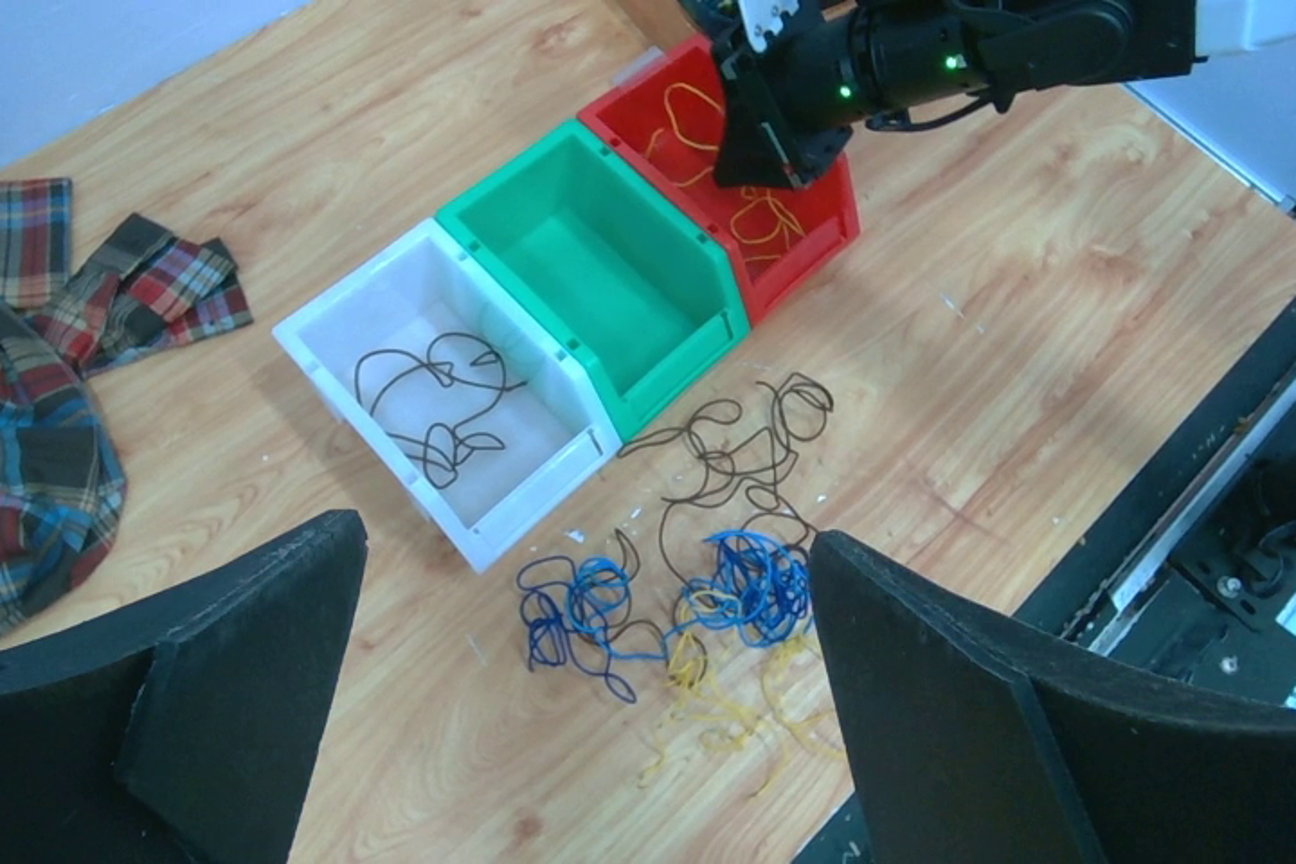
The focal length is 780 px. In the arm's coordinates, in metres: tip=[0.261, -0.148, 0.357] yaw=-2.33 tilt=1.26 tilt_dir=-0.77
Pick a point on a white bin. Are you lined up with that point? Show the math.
White bin: pixel (418, 296)
Spot straight below the gripper: (563, 686)
Offset right in the picture ≈ -0.105 m
Offset up in the picture ≈ 0.242 m
Picture right, in the arm's axes = (cos(yaw), sin(yaw)) = (cos(-2.33), sin(-2.33)) = (-0.688, -0.725)
Picture up, in the arm's axes = (-sin(yaw), cos(yaw)) = (0.725, -0.688)
Move = offset right · picture right + offset up · picture up = -0.105 · (-0.688, -0.725) + 0.242 · (0.725, -0.688) = (0.248, -0.090) m
Target = tip + move = (0.261, -0.148) + (0.248, -0.090) = (0.509, -0.238) m
Distance to move = √(0.248² + (-0.090)²) = 0.264 m
Lined up (within 0.02 m)? 0.264 ≥ 0.02, so no
